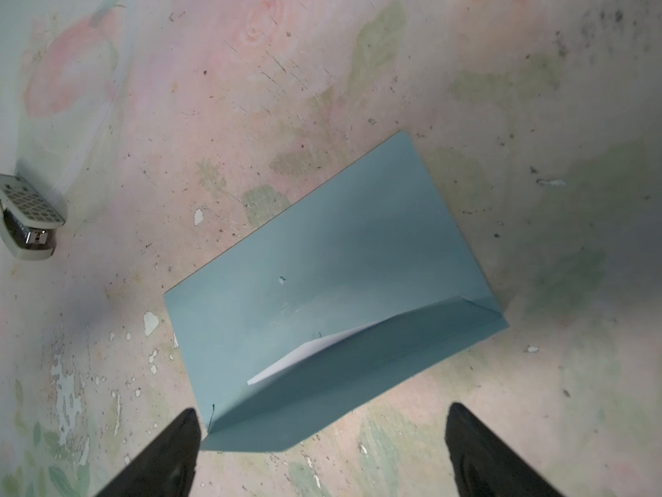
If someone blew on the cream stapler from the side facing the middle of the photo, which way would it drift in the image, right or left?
left

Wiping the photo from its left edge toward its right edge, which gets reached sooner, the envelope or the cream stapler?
the cream stapler

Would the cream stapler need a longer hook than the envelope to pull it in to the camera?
yes

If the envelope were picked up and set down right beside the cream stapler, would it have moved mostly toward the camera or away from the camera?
away from the camera

